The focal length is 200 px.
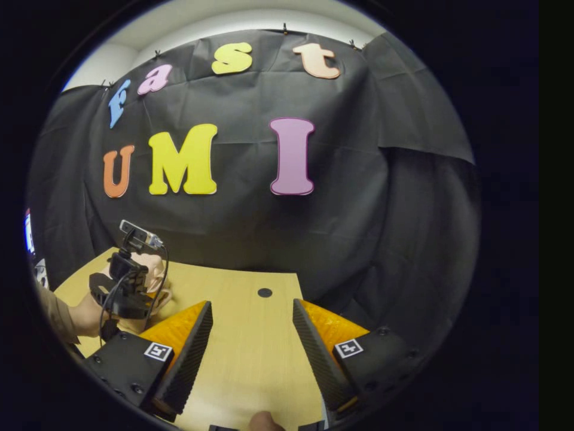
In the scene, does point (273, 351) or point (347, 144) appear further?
point (347, 144)

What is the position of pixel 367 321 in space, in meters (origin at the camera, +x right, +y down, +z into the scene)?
(0.479, 0.628, 0.868)

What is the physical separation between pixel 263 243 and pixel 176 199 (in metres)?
0.44

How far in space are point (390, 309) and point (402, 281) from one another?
175 millimetres

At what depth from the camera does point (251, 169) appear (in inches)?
28.59

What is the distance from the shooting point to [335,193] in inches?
31.43

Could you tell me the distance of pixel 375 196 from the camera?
32.18 inches

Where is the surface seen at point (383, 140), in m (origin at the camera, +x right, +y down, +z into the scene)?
(0.467, -0.397, 0.785)

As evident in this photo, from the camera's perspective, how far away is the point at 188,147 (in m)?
0.71

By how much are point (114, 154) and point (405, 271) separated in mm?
1598

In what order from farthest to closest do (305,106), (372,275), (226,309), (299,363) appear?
1. (372,275)
2. (305,106)
3. (226,309)
4. (299,363)

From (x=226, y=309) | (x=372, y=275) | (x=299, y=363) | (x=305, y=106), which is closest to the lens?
(x=299, y=363)

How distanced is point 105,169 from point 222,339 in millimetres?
1135

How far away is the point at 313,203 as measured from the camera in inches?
31.11

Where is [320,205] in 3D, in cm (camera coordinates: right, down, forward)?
(13.7, -4.8, 79.6)

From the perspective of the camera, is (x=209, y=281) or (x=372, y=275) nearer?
(x=209, y=281)

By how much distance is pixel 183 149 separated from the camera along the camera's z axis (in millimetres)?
706

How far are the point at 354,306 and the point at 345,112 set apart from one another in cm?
111.7

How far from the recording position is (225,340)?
41.7 centimetres

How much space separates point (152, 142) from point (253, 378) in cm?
106.9

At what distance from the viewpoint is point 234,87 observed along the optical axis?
66.9 centimetres

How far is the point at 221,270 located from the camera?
0.82 metres

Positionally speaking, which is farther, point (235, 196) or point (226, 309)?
point (235, 196)
